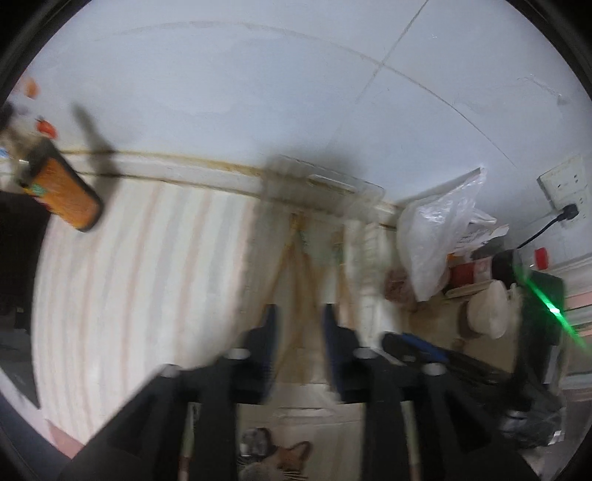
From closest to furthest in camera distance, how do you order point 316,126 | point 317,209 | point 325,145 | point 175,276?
1. point 316,126
2. point 325,145
3. point 175,276
4. point 317,209

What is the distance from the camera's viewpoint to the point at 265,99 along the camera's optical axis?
0.544 feet

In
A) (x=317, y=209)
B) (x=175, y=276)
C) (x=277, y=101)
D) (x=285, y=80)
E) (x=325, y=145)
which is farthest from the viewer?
(x=317, y=209)

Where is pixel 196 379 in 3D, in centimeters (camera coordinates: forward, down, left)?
(7.0, 4.9, 3.8)

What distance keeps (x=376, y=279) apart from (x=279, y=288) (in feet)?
0.488

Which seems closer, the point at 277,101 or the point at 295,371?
the point at 277,101

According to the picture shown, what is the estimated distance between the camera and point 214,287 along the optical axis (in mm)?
270

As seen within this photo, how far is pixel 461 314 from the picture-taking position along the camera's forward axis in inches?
8.77

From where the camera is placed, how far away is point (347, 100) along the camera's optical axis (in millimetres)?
155

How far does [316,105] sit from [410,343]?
229 millimetres

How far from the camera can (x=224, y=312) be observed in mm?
266

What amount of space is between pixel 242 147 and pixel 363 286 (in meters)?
0.249

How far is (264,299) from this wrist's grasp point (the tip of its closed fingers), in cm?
15.8

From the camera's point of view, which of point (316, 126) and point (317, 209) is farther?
point (317, 209)

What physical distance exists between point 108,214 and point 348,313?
38.3cm

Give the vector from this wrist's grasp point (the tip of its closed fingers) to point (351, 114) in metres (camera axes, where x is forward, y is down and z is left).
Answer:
(0.040, -0.156, -0.049)

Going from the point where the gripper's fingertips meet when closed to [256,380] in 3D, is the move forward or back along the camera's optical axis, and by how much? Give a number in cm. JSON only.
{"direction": "back", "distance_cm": 5.4}

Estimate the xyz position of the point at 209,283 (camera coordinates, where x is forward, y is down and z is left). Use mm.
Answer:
(269, 42, 111)

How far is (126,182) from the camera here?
26.4cm

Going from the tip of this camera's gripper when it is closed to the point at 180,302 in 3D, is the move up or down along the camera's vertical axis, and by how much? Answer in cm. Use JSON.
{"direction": "down", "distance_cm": 3.0}

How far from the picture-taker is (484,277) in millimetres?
252

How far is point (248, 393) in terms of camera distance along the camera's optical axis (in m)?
0.072

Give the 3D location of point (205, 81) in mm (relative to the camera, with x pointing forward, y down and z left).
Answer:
(143, -146, 78)

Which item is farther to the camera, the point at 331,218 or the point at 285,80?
the point at 331,218

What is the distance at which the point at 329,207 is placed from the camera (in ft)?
1.051

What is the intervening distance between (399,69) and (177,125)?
0.223 metres

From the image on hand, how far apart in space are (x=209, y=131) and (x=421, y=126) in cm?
21.5
